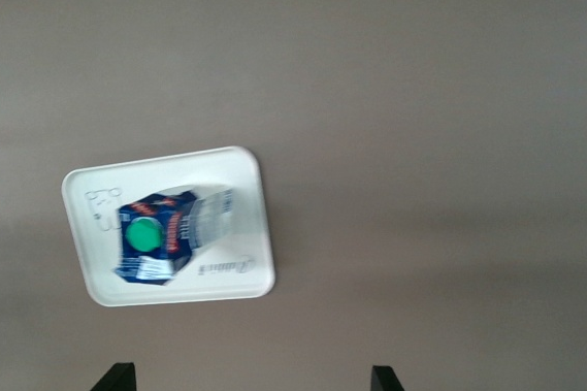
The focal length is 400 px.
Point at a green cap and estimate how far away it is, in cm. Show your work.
Location: (144, 231)
Edge pixels: (133, 222), (158, 247)
Size in pixels = √((158 - 133)² + (247 - 222)²) = 35 px
Physical size ≈ 3.5 cm
Depth = focal length × physical size / size in pixels = 400 × 3.5 / 35 = 40.0 cm
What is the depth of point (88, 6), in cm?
53.9
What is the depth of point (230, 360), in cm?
63.0
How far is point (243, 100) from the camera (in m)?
0.532
